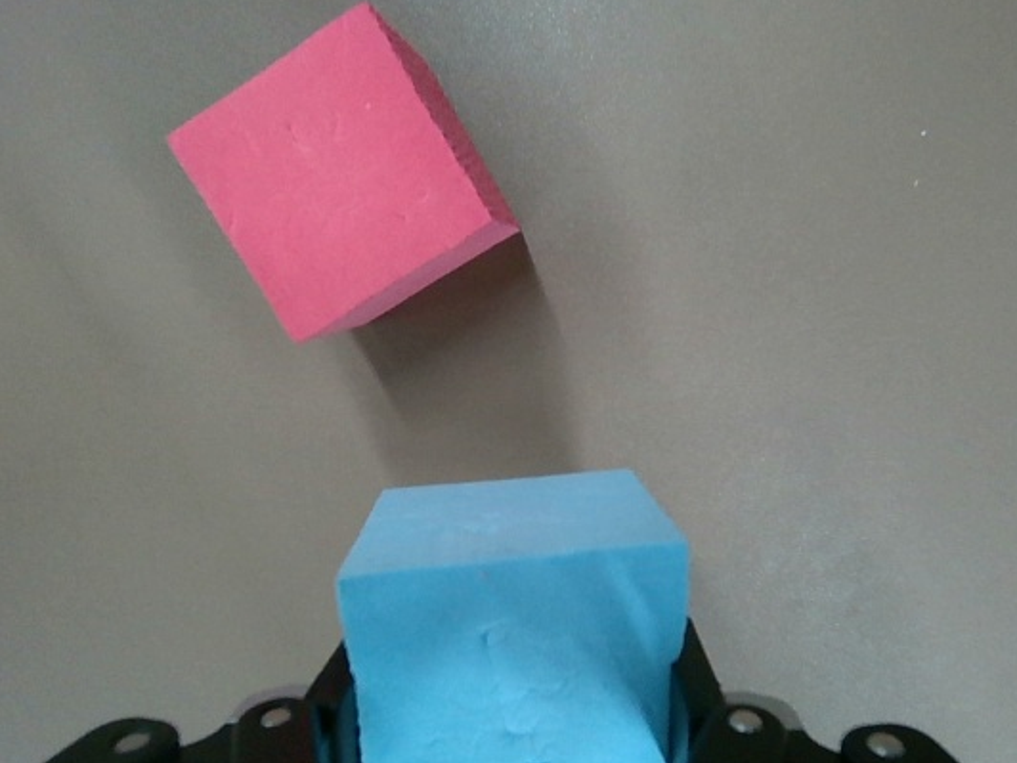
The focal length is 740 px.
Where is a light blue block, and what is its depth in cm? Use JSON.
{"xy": [513, 609], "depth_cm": 12.5}
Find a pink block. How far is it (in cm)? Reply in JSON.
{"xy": [339, 169], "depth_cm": 18.3}
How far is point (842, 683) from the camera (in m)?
0.266
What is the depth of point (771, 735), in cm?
11.1
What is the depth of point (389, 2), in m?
0.231
